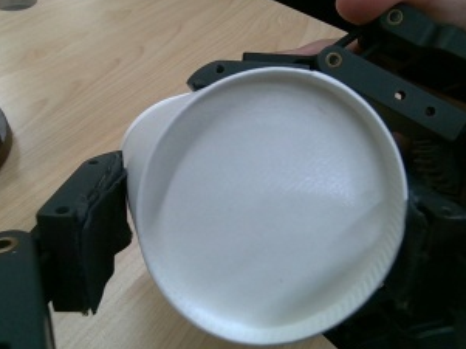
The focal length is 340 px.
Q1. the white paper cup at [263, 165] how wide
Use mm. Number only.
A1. 64

